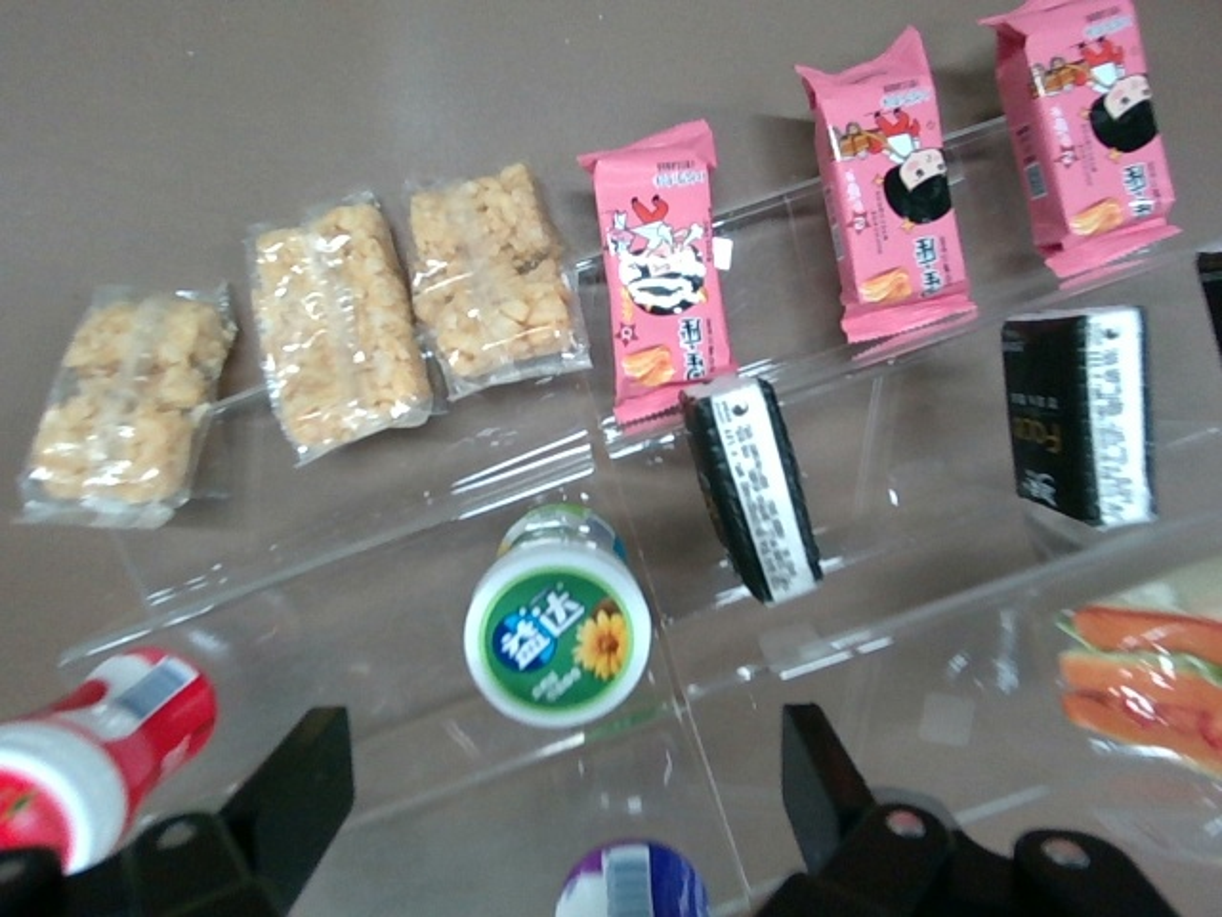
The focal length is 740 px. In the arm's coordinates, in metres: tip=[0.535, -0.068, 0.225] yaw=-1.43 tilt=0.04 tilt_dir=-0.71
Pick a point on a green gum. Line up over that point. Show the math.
Green gum: at (556, 637)
Going straight down, the gripper lands at: (580, 620)
Error right in the image ≈ -0.008 m
Error up in the image ≈ -0.005 m
Image right, in the arm's axes = (cos(yaw), sin(yaw)) = (cos(-1.43), sin(-1.43)) = (0.140, -0.990)
Image up, in the arm's axes = (-sin(yaw), cos(yaw)) = (0.990, 0.140)
Move = error right × image right + error up × image up = -0.008 × (0.140, -0.990) + (-0.005) × (0.990, 0.140) = (-0.006, 0.007) m
Target = tip + move = (0.535, -0.068) + (-0.006, 0.007) = (0.529, -0.061) m
Length of the move = √((-0.006)² + 0.007²) = 0.009 m
Lined up before the move (within 0.02 m)? 0.009 < 0.02, so yes
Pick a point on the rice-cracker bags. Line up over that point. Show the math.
Rice-cracker bags: at (340, 348)
Going straight down, the gripper lands at: (580, 620)
Error right in the image ≈ -0.110 m
Error up in the image ≈ 0.087 m
Image right, in the arm's axes = (cos(yaw), sin(yaw)) = (cos(-1.43), sin(-1.43)) = (0.140, -0.990)
Image up, in the arm's axes = (-sin(yaw), cos(yaw)) = (0.990, 0.140)
Move = error right × image right + error up × image up = -0.110 × (0.140, -0.990) + 0.087 × (0.990, 0.140) = (0.071, 0.121) m
Target = tip + move = (0.535, -0.068) + (0.071, 0.121) = (0.606, 0.053) m
Length of the move = √(0.071² + 0.121²) = 0.140 m
Lined up before the move (within 0.02 m)? 0.140 ≥ 0.02, so no
